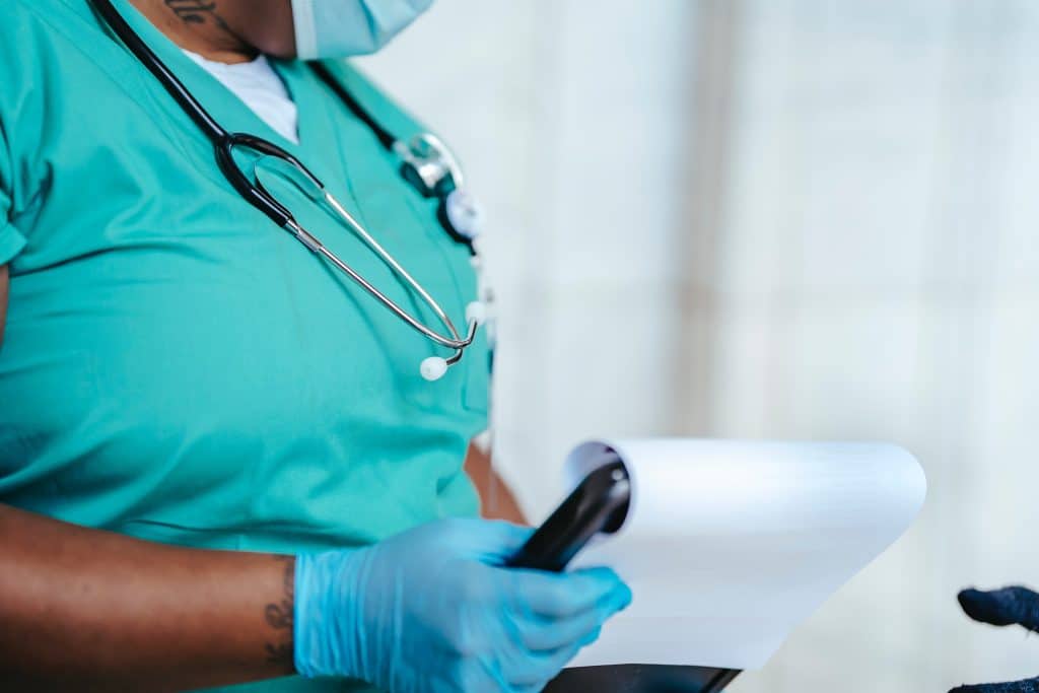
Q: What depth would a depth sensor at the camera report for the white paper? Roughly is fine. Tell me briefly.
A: It's 76 centimeters away.
